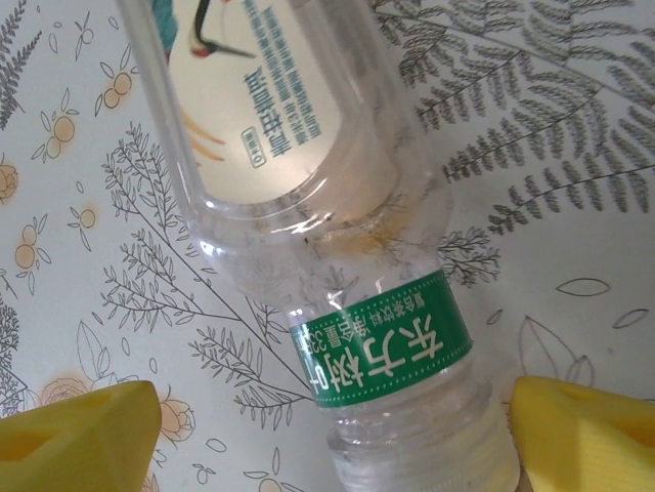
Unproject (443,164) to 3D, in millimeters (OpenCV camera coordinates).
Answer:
(35, -25, 123)

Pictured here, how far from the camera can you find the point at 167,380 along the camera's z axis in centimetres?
15.4

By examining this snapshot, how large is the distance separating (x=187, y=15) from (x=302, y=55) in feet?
0.095

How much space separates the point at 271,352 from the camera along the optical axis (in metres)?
0.140

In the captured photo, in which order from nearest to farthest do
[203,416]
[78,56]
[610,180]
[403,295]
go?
[403,295]
[610,180]
[203,416]
[78,56]

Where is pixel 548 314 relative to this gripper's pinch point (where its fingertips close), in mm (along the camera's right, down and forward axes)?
(60, -16, 19)

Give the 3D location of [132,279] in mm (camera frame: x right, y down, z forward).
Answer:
(-80, 14, 161)

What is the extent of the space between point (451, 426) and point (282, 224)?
5.0 centimetres

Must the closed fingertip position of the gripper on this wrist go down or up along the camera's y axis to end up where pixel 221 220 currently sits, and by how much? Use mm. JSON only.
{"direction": "up", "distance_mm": 41}

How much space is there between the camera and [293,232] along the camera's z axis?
7.8cm

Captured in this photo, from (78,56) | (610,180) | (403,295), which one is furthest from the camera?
(78,56)

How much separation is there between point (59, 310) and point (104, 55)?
0.368 feet

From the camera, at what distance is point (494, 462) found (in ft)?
0.255

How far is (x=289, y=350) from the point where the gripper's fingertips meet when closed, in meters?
0.047

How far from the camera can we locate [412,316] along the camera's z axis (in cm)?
7.6

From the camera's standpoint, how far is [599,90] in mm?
109

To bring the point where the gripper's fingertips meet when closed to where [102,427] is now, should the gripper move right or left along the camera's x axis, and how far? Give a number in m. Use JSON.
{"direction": "left", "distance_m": 0.041}

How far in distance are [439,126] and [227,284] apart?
3.58 inches

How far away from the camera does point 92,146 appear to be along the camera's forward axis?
17.1 cm

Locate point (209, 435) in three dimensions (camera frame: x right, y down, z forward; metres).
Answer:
(-0.045, 0.070, 0.148)

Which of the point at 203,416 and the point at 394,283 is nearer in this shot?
the point at 394,283

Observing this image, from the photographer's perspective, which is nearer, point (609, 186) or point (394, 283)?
point (394, 283)

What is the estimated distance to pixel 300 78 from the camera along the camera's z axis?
7.3 cm

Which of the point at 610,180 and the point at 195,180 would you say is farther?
the point at 610,180

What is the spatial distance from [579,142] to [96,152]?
180 mm

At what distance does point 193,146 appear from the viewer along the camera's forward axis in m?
0.083

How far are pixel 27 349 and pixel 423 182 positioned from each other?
189 mm
